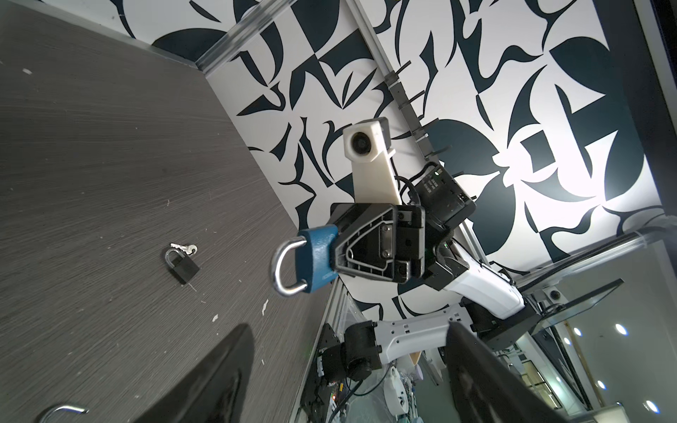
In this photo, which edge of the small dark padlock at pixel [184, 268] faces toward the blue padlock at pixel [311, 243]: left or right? right
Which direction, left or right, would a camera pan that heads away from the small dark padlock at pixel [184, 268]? right
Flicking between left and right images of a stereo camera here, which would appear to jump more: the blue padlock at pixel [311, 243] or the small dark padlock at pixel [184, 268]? the blue padlock
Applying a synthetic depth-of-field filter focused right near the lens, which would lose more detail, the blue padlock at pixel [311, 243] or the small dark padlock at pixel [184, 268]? the small dark padlock
